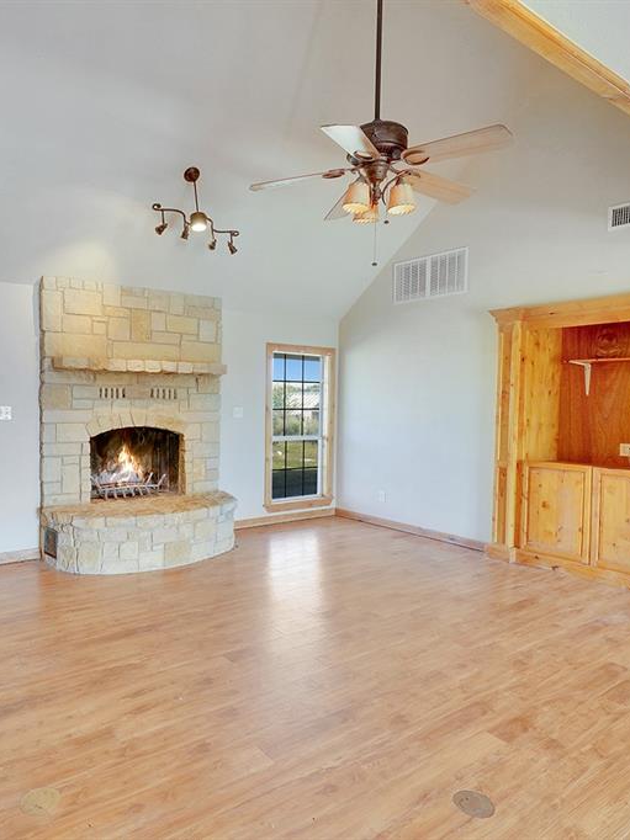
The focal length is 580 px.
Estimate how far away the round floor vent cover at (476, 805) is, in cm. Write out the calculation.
Opposite edges: (452, 795), (494, 814)
Physical size: about 15.8 cm
Size in pixels = sqrt((494 - 452)^2 + (814 - 795)^2) = 46 px
Depth = focal length * physical size / size in pixels = 580 * 15.8 / 46 = 199.2 cm
